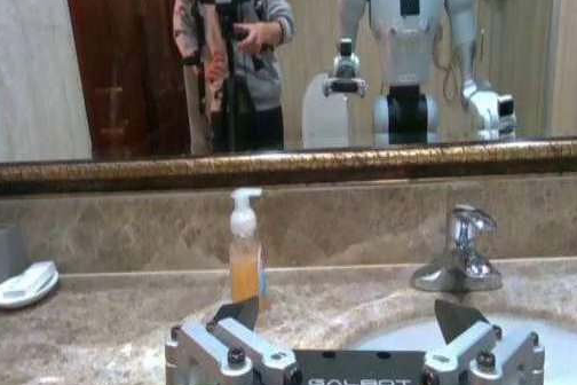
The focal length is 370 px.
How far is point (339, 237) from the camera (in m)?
0.594
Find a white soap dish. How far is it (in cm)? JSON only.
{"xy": [22, 290], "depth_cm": 53.9}
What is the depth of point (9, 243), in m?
0.589
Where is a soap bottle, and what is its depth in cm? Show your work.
Pixel: (246, 250)
Edge pixels: (229, 251), (261, 249)
Span in pixels = √((261 - 229)² + (251 - 249)²) = 32 px
Real span ≈ 4.3 cm
Depth = focal length × real span / span in pixels = 370 × 4.3 / 32 = 49.7 cm
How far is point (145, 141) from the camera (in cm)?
165.4
